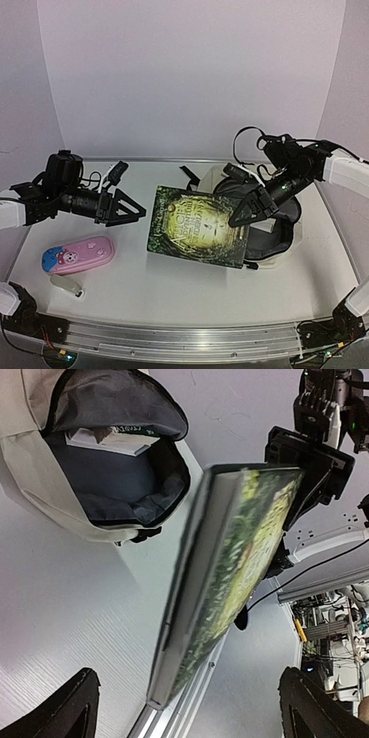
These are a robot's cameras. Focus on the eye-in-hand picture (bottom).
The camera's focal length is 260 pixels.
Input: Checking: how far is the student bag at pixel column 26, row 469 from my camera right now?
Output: The image puts the student bag at pixel column 26, row 469 at a depth of 260 millimeters.
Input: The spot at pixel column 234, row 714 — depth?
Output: From the lens, the spot at pixel column 234, row 714 is about 462 millimeters away.
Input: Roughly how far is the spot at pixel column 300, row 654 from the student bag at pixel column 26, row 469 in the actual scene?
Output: Between the spot at pixel column 300, row 654 and the student bag at pixel column 26, row 469, the distance is 1030 millimeters.
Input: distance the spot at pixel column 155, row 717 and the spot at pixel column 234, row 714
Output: The real-world distance between the spot at pixel column 155, row 717 and the spot at pixel column 234, row 714 is approximately 219 millimeters.
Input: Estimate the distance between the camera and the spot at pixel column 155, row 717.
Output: Judging by eye, the spot at pixel column 155, row 717 is 326 millimeters from the camera.
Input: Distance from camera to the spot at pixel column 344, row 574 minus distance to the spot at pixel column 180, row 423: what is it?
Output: The spot at pixel column 344, row 574 is more remote from the camera than the spot at pixel column 180, row 423 by 296 millimeters.
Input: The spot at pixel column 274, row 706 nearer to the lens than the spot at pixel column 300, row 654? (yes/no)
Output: yes
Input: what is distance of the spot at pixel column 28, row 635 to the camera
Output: Along the camera's viewing axis, the spot at pixel column 28, row 635 is 243 millimeters out.
